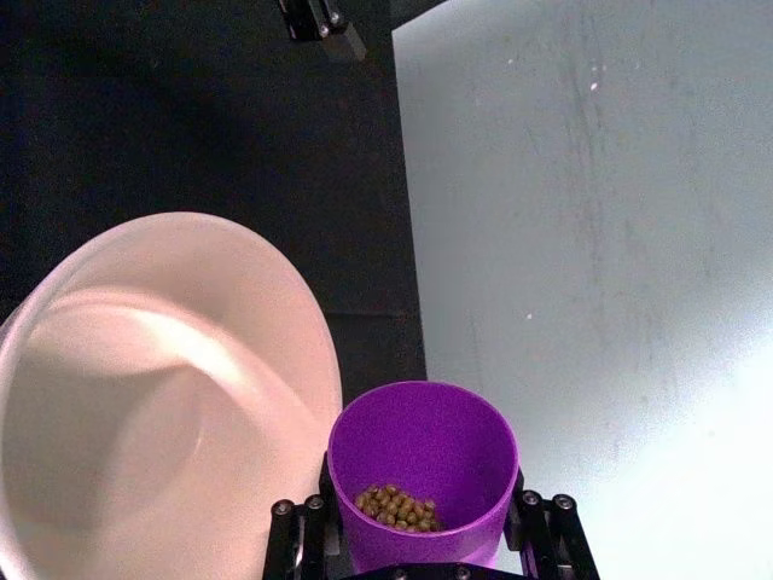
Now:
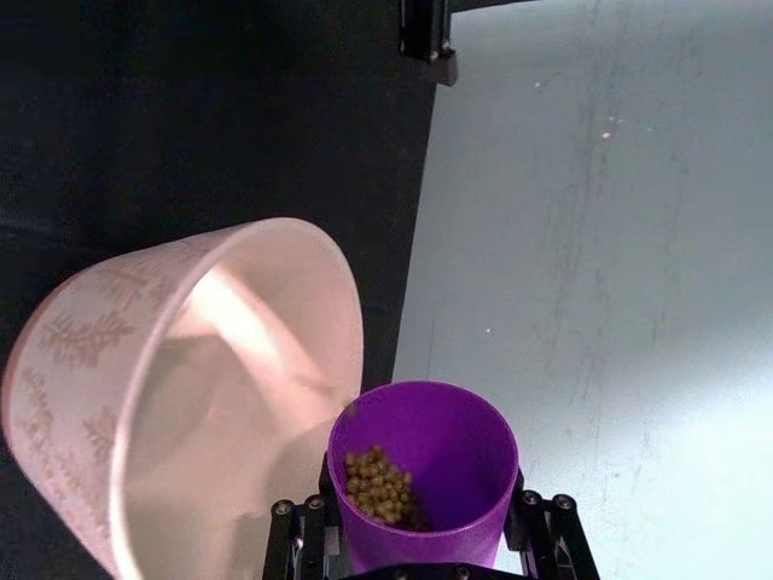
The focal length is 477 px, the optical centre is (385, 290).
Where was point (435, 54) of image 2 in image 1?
[325, 29]
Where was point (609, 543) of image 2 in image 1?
[726, 511]
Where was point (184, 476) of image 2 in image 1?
[180, 512]
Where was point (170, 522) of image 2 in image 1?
[162, 558]
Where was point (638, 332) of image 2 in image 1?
[688, 275]
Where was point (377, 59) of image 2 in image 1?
[319, 73]
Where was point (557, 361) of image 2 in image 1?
[610, 328]
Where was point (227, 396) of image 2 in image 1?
[217, 424]
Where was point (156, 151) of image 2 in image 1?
[84, 200]
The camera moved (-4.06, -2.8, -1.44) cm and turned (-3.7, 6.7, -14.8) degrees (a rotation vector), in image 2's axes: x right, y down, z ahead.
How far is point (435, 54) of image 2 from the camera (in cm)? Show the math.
Same point in image 1: (325, 29)
Lens distortion: small
With the camera's turn undone = (325, 29) rotated by (3.7, -6.7, 14.8) degrees = (342, -31)
Disparity in x = 342 − 435 = -93 px
Pixels from centre = 342 − 385 = -43 px
Depth = (focal length × move right − pixels from centre × move ahead) ÷ disparity = (477 × (-4.06) − (-43) × (-1.44)) ÷ (-93) = (-1936.62 − 61.92) ÷ (-93) = -1998.54 ÷ (-93) = 21.5 cm
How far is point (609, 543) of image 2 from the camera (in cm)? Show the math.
Same point in image 1: (726, 511)
Lens distortion: small
With the camera's turn undone = (726, 511) rotated by (3.7, -6.7, 14.8) degrees = (584, 527)
Disparity in x = 584 − 609 = -25 px
Pixels from centre = 584 − 385 = 199 px
Depth = (focal length × move right − pixels from centre × move ahead) ÷ disparity = (477 × (-4.06) − 199 × (-1.44)) ÷ (-25) = (-1936.62 − (-286.56)) ÷ (-25) = -1650.06 ÷ (-25) = 66.0 cm
